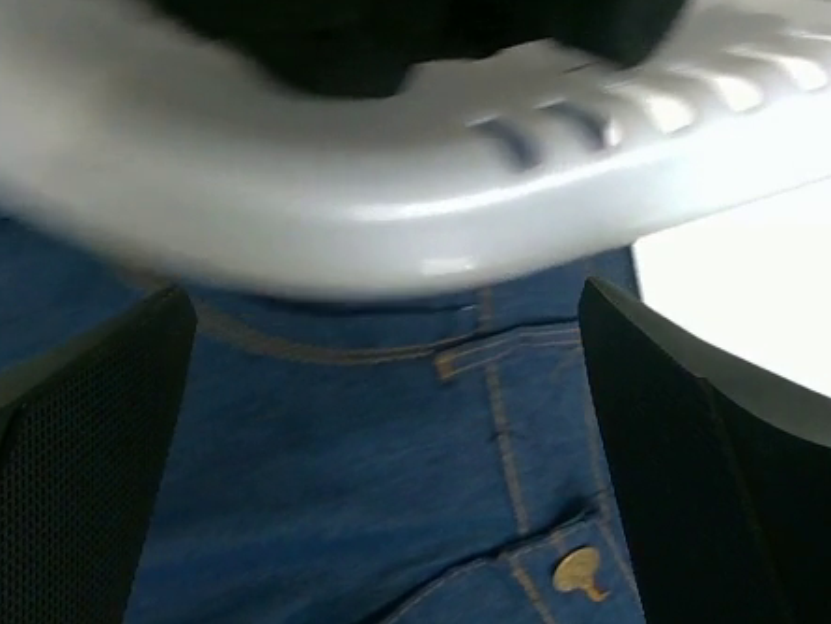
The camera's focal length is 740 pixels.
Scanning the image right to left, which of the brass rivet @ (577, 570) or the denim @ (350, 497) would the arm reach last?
The denim

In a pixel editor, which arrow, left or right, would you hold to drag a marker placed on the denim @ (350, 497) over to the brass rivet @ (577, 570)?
Right

